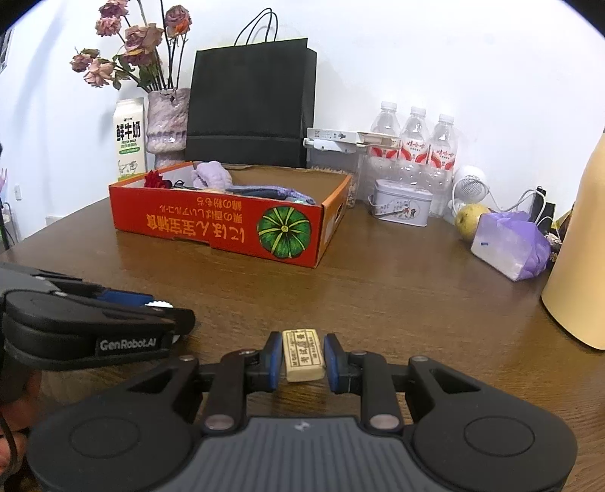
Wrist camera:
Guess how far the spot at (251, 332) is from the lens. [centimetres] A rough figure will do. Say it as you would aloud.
Twenty-one centimetres
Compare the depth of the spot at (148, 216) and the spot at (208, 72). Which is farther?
The spot at (208, 72)
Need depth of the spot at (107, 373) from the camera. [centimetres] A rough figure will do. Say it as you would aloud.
Fifteen centimetres
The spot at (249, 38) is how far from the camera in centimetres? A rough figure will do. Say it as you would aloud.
Forty-seven centimetres
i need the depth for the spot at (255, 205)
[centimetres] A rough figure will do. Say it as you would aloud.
Twenty-eight centimetres
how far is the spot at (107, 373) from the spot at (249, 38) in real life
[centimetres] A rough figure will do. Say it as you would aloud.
Sixty-eight centimetres
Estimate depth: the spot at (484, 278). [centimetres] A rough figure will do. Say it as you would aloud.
Thirty-two centimetres
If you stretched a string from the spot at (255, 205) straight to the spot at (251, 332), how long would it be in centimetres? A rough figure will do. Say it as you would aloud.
Fourteen centimetres
